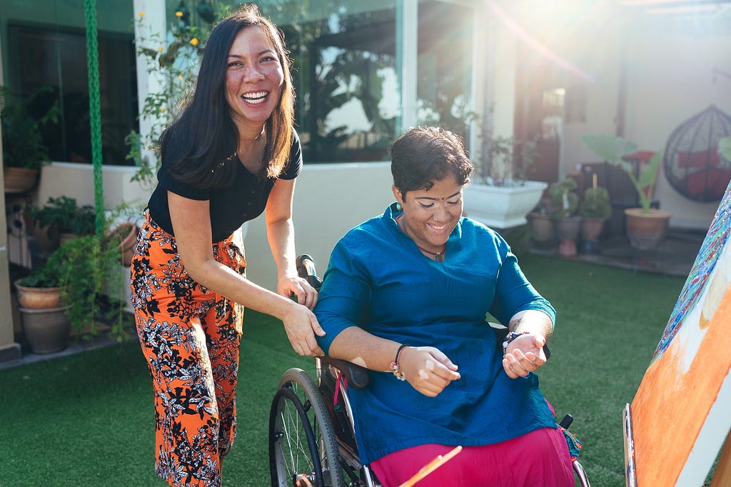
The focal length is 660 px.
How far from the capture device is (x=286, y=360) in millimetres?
3781

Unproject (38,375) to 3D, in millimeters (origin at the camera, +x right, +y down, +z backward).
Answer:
(-1764, 710, -3576)

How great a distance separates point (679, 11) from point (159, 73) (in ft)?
21.1

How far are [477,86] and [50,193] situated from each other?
4.09 meters

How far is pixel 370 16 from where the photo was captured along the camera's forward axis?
5.51m

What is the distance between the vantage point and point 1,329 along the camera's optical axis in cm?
371

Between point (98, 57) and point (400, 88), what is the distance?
2.46 metres

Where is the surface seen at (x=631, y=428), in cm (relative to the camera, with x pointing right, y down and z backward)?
(59, 41, -147)

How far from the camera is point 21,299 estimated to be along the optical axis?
3.84 meters

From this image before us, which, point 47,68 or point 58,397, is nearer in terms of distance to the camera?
point 58,397

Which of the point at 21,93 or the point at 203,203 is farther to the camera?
the point at 21,93

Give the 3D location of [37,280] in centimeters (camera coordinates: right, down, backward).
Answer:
(-190, 21, -383)

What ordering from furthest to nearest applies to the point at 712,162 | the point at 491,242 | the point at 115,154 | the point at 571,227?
the point at 712,162 > the point at 571,227 > the point at 115,154 > the point at 491,242

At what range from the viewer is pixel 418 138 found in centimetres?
185

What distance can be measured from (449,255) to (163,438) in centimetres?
95

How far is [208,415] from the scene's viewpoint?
182cm

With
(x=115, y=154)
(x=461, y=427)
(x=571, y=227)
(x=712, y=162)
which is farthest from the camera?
(x=712, y=162)

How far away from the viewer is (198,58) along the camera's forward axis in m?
4.16

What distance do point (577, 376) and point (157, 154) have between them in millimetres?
2587

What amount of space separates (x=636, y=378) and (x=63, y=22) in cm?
481

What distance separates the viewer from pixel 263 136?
78.7 inches

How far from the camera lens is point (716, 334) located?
1.04 metres

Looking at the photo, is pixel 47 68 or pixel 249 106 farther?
pixel 47 68
